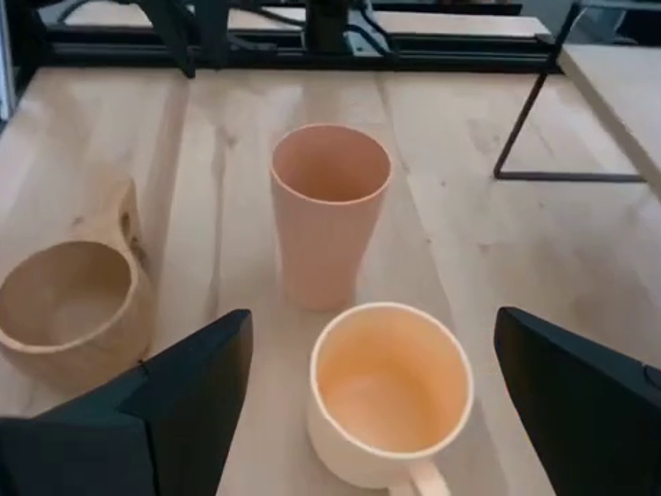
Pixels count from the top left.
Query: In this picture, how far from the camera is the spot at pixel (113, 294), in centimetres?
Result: 32.9 cm
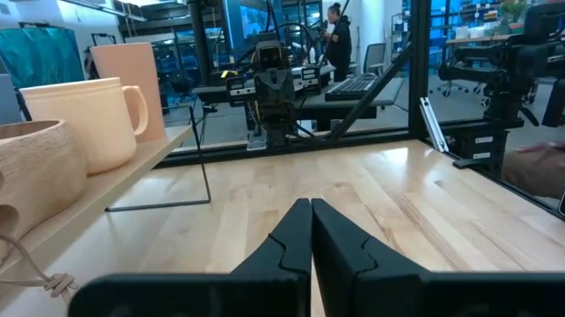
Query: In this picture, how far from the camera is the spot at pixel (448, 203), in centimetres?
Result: 45.2 cm
